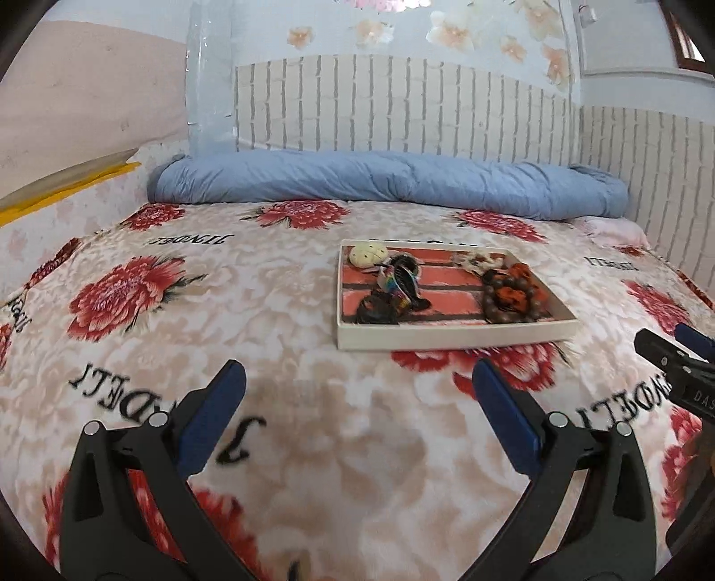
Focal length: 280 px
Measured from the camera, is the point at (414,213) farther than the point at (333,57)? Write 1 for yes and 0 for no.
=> 0
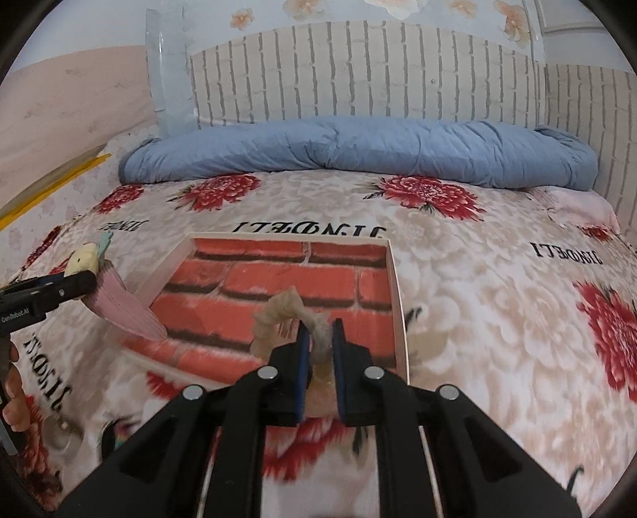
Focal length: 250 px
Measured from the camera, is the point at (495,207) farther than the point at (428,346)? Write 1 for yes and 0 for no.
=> 1
